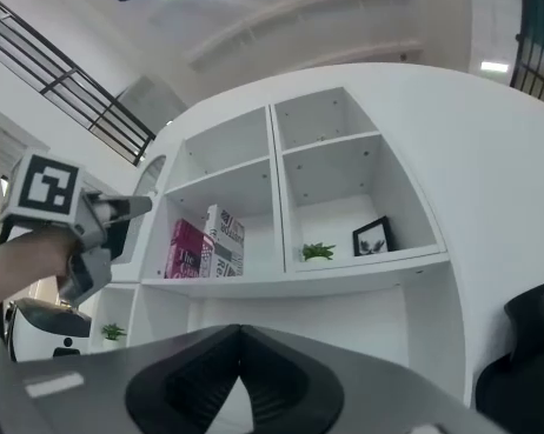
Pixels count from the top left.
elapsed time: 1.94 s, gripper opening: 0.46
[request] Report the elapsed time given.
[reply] 1.94 s
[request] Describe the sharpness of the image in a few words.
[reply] Slightly soft and hazy
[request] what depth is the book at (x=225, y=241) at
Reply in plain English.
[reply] Along the camera's viewing axis, the book at (x=225, y=241) is 53.3 centimeters out.
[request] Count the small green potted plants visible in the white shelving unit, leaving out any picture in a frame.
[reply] Two
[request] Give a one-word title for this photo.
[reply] Shelving
